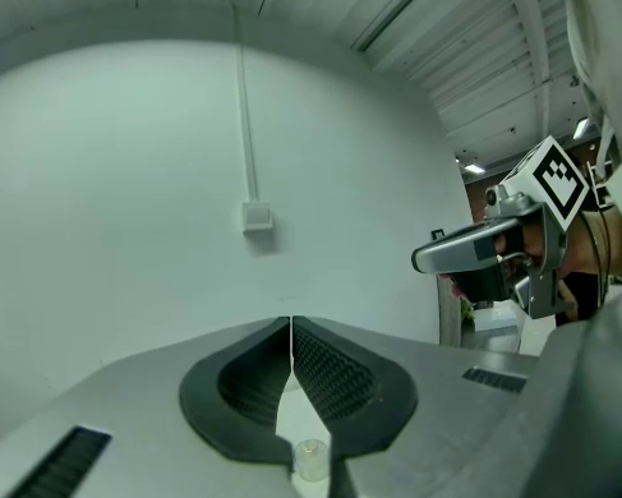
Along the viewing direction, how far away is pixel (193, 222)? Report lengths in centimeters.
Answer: 46.4 cm
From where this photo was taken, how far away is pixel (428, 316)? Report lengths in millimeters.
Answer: 991 mm
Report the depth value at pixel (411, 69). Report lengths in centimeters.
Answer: 117.7 cm
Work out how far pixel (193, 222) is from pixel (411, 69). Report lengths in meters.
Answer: 2.048 m
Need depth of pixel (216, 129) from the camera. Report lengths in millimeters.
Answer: 499 mm
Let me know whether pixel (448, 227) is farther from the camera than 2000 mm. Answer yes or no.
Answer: No
